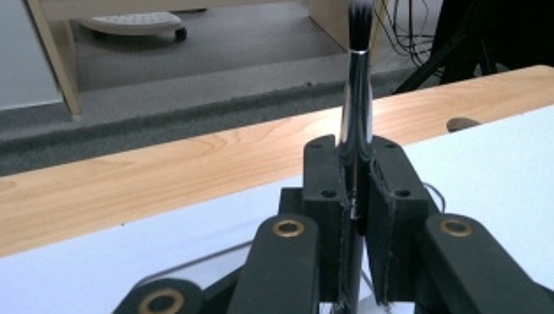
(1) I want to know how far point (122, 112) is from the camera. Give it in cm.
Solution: Maybe 135.3 cm.
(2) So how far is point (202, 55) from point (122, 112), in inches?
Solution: Looks like 18.3 in.
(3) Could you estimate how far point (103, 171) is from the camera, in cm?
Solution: Close to 33.0 cm.
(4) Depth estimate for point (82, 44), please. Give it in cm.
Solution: Maybe 167.7 cm.
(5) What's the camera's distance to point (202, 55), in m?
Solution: Maybe 1.660 m.
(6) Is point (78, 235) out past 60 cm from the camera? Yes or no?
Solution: no
